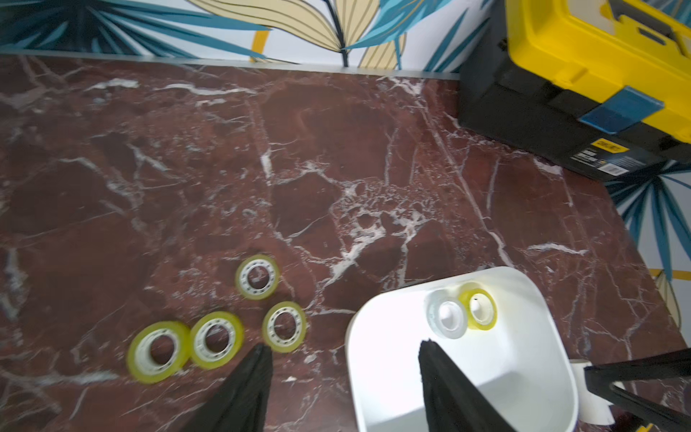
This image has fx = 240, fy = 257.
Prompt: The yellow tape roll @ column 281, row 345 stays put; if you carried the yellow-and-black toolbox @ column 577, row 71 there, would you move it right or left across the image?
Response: left

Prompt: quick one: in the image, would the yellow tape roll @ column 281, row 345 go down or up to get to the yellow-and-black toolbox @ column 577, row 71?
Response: up

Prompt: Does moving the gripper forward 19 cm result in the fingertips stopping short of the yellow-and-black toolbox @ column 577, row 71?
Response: yes

